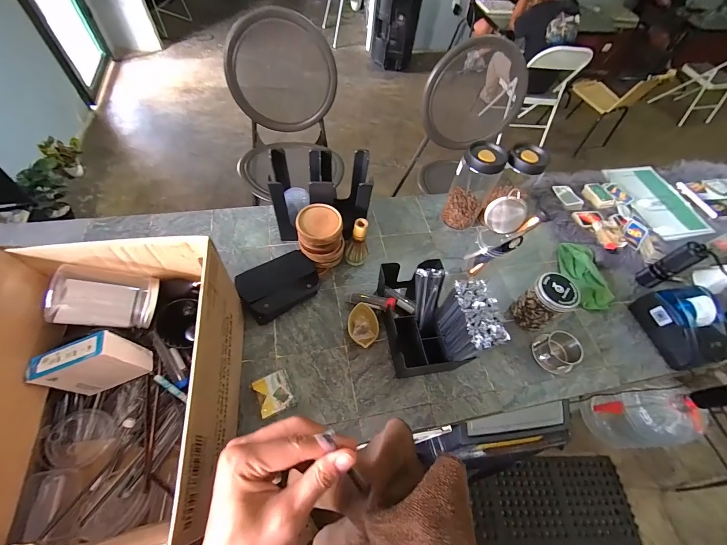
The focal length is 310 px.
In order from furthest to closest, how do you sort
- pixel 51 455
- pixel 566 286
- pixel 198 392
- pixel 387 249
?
pixel 387 249 > pixel 566 286 > pixel 51 455 > pixel 198 392

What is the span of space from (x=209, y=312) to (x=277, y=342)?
0.779 feet

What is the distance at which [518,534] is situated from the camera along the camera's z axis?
4.383 feet

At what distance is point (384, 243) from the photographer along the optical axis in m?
0.87

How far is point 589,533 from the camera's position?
1.38 meters

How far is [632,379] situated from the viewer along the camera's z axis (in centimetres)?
73.5

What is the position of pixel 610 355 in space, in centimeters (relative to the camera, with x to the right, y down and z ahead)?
(60.6, 20.4, 75.8)

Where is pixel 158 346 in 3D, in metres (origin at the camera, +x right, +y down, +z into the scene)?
(-0.372, 0.134, 0.558)

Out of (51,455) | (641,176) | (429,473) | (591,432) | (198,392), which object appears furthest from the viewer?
(591,432)

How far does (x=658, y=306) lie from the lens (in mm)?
761

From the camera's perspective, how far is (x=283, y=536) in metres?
0.21

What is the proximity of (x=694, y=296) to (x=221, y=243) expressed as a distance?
1164 millimetres

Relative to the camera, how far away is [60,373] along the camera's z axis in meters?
0.47

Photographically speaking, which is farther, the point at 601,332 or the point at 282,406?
the point at 601,332

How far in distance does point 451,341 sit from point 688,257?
0.69 m

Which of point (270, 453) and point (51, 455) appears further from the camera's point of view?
point (51, 455)

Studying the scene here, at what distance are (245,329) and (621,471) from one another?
1948 mm

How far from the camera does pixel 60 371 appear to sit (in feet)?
1.54

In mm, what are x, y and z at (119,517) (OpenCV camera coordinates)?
(-359, 361, 453)

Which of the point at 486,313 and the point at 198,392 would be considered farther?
the point at 486,313

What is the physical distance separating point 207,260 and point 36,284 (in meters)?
0.28

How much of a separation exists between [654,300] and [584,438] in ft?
4.04

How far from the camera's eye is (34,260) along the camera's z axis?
0.48 meters
